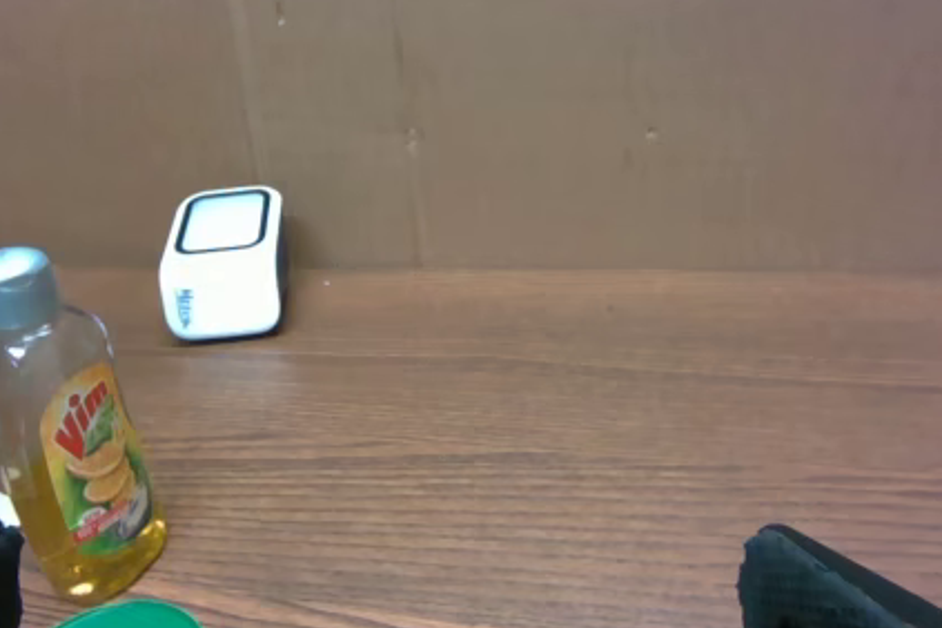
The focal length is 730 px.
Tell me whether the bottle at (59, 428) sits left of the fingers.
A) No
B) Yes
B
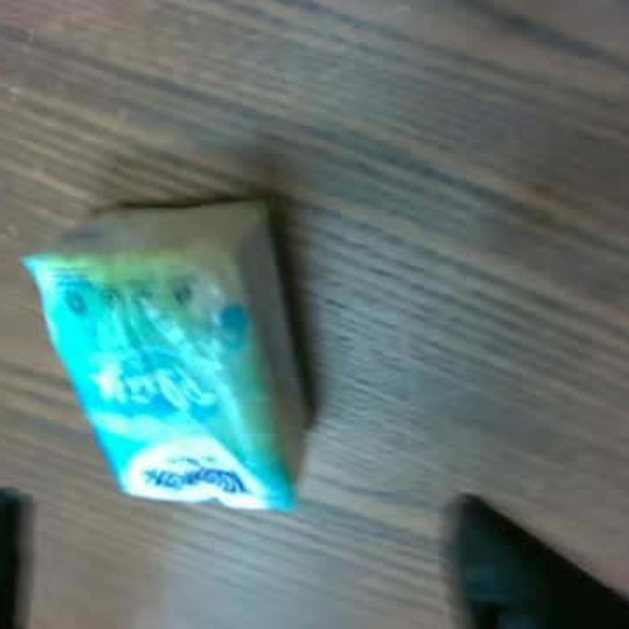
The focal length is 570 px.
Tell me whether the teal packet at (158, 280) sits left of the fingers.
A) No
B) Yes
B
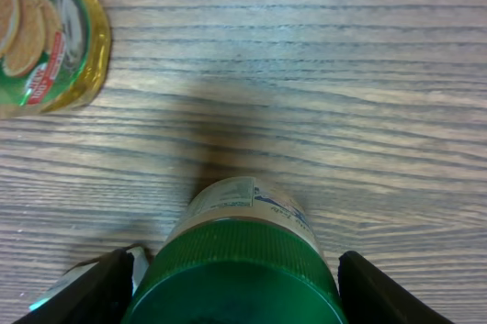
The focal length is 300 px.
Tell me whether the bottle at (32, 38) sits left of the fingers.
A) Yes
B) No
A
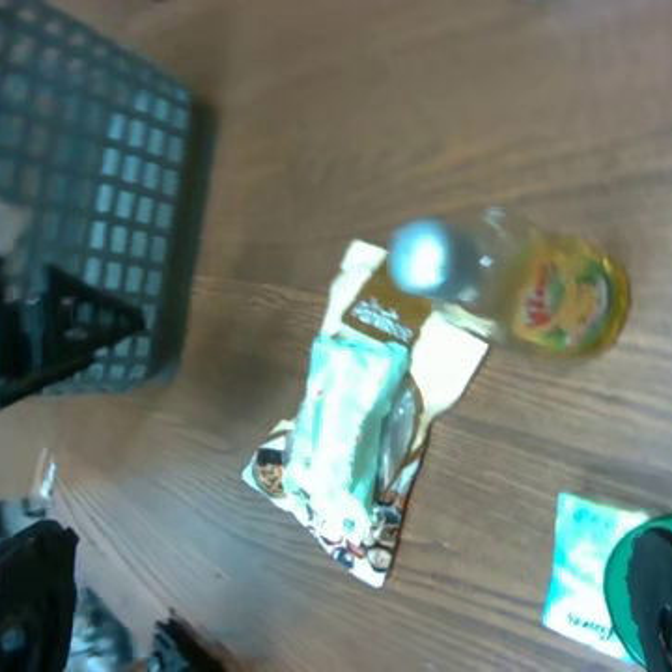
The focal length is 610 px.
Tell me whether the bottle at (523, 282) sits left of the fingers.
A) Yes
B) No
B
